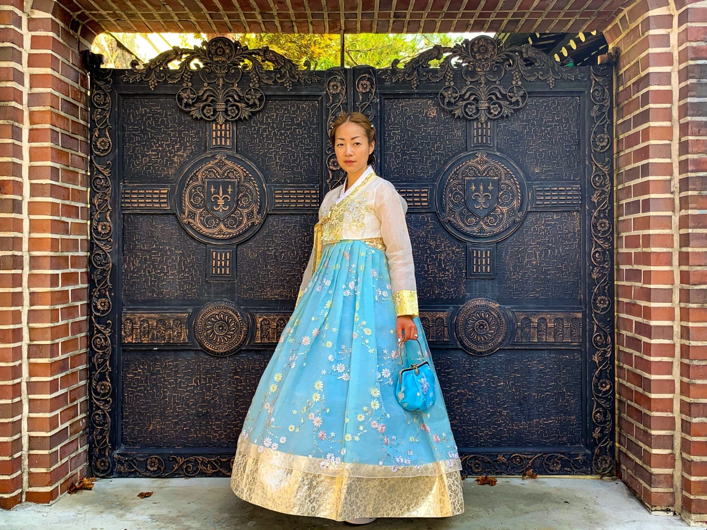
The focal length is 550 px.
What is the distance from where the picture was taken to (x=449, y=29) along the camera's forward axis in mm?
3734

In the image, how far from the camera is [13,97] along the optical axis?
310 cm

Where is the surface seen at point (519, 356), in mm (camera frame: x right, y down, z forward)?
(1096, 607, 3641)

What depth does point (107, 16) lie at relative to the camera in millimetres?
3516

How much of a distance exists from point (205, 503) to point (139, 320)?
4.06ft

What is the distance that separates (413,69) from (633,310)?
2.03 m

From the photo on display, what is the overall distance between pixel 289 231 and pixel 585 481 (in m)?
2.48

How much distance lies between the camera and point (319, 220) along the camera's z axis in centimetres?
330

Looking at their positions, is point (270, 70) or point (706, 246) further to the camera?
point (270, 70)

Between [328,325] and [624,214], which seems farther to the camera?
[624,214]

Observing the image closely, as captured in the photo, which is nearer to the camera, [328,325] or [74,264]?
[328,325]

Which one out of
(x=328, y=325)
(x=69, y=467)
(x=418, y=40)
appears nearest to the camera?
(x=328, y=325)

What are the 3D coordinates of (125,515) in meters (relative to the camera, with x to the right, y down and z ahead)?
(-1.26, 1.39, 3.05)

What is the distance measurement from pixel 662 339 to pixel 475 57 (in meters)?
2.06

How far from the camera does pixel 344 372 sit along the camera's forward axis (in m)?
2.72

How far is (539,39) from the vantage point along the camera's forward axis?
4.49 m

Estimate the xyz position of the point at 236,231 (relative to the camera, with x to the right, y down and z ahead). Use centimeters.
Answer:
(-77, -22, 363)

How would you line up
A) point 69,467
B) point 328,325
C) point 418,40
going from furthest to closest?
point 418,40 > point 69,467 > point 328,325

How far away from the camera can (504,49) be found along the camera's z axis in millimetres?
3594

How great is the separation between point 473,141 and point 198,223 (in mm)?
1889

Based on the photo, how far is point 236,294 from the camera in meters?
3.65

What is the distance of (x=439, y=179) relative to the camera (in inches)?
142

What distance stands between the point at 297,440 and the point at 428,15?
9.01 ft
